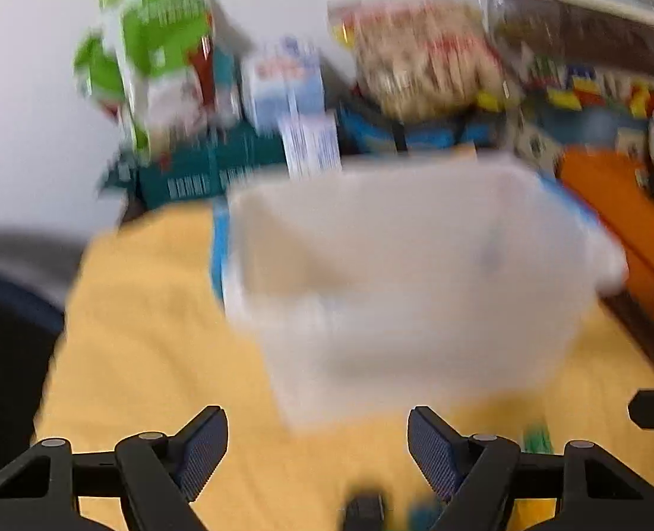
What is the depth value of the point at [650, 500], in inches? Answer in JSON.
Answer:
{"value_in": 2.3}
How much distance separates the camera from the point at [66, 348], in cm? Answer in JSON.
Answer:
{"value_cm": 36.0}
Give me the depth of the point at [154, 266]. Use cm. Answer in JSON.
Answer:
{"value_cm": 43.8}
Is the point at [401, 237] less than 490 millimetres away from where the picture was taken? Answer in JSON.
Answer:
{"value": true}
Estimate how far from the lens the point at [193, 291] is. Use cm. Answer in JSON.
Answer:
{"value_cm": 41.1}
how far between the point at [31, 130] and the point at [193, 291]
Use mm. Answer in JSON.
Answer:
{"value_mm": 462}
